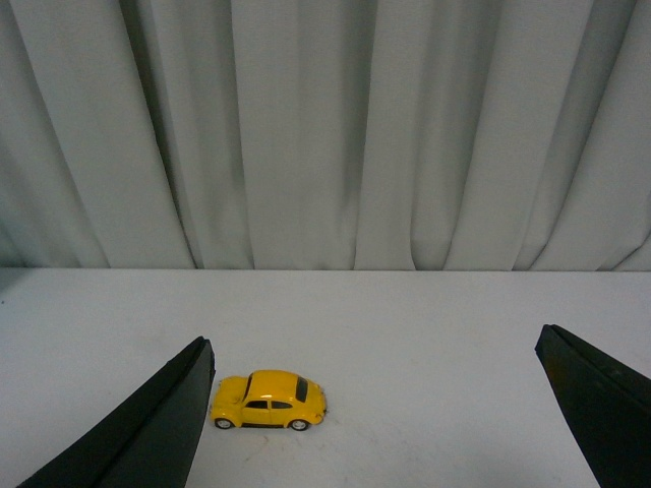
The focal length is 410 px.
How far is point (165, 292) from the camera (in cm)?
56.5
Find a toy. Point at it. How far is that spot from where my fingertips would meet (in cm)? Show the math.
Where the fingertips would meet: pixel (357, 339), depth ≈ 10.0 cm
Toy: pixel (270, 399), depth ≈ 35.9 cm
Ahead = object depth − fingertip depth = 35.9 − 10.0 = 25.9 cm
Right of the fingertips ≈ -5.8 cm
Down from the fingertips ≈ 11.1 cm
Distance = √(ahead² + right² + down²) = √(25.9² + (-5.8)² + 11.1²) = 28.8 cm
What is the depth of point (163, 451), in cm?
7.9
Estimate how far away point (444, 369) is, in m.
0.44
